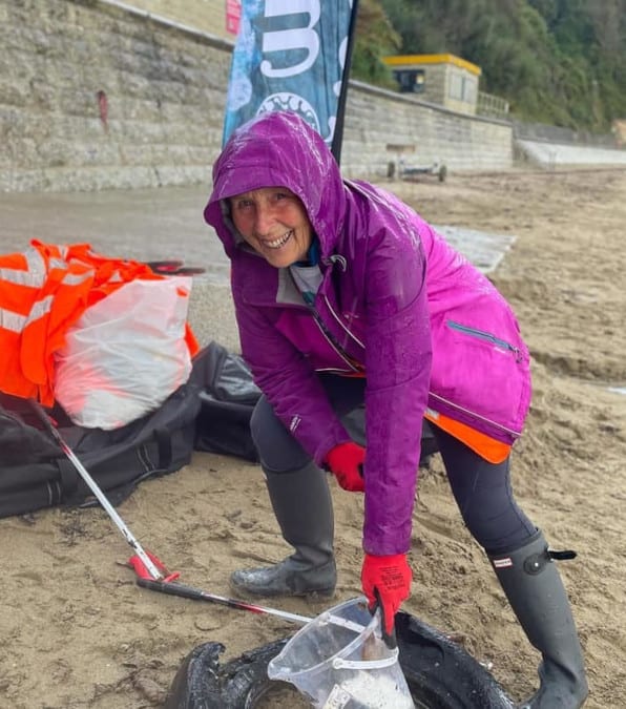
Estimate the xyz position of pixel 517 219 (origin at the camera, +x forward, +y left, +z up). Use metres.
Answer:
(13.02, -3.61, 2.39)

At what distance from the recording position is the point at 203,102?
14.2 m

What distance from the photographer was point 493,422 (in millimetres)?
1839

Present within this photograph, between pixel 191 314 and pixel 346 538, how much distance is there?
7.55 ft

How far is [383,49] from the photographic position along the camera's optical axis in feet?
134

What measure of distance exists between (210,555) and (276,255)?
50.6 inches

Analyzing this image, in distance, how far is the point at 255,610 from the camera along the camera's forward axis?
2260 millimetres

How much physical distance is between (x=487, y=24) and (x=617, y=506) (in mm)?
64235

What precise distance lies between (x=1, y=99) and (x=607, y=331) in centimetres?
790

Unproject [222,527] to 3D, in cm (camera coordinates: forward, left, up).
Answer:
(276, 34, -65)

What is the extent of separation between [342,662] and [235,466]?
62.4 inches

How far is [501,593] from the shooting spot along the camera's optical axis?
2514 mm

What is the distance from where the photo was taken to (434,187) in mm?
20094

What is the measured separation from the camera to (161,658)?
2078 mm

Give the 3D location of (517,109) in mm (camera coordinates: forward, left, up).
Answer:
(60969, -16893, 20236)

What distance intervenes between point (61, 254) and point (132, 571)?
1.43 meters

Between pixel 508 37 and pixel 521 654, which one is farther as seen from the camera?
pixel 508 37

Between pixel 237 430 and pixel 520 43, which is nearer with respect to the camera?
pixel 237 430

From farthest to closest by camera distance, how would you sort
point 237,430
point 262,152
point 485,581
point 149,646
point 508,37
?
point 508,37 > point 237,430 > point 485,581 > point 149,646 > point 262,152

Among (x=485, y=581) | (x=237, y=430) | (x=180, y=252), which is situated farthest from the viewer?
(x=180, y=252)

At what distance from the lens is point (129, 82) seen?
39.7 ft

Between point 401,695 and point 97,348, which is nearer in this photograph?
point 401,695

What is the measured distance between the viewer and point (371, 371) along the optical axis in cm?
178
